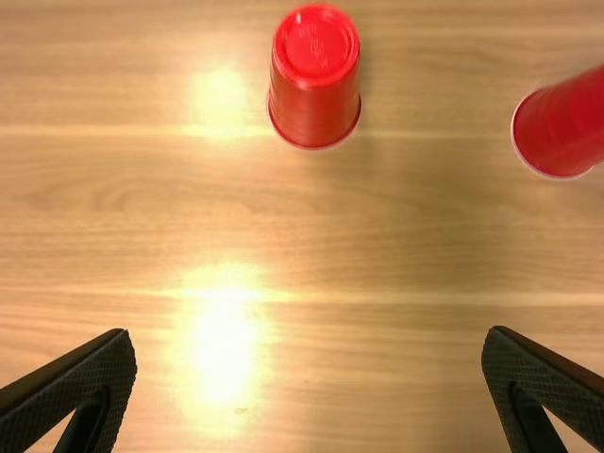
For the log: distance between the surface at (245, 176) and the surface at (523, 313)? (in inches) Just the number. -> 12.0
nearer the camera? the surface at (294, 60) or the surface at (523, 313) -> surface at (294, 60)
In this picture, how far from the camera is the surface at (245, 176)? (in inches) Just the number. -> 14.5
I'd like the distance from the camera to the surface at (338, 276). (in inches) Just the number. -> 14.3
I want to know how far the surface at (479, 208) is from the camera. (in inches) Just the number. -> 14.4
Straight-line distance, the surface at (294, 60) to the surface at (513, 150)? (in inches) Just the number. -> 9.7
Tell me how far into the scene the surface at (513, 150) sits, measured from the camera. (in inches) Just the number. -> 14.5
